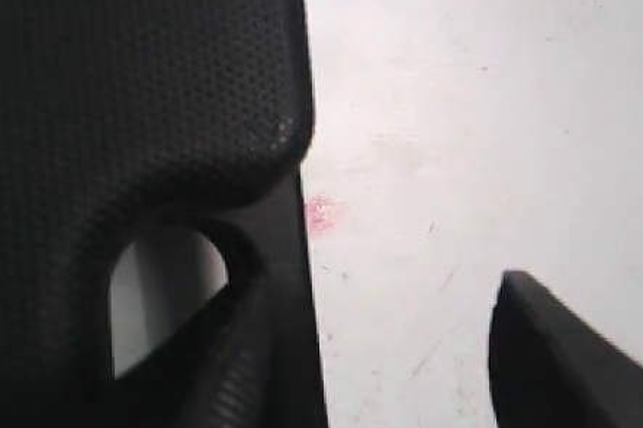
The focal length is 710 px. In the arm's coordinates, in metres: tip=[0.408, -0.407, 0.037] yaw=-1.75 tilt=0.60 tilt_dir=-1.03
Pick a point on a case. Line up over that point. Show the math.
Case: at (93, 34)
Where the gripper would land: (329, 323)
Error right in the image ~ -0.046 m
Error up in the image ~ 0.051 m
Image right, in the arm's axes = (cos(yaw), sin(yaw)) = (cos(-1.75), sin(-1.75)) = (-0.178, -0.984)
Image up, in the arm's axes = (-sin(yaw), cos(yaw)) = (0.984, -0.178)
Move = error right * image right + error up * image up = -0.046 * (-0.178, -0.984) + 0.051 * (0.984, -0.178) = (0.058, 0.036) m
Target = tip + move = (0.408, -0.407) + (0.058, 0.036) = (0.466, -0.371) m
Length of the move = sqrt(0.058**2 + 0.036**2) = 0.068 m
Lined up before the move (within 0.02 m)? 0.068 >= 0.02, so no
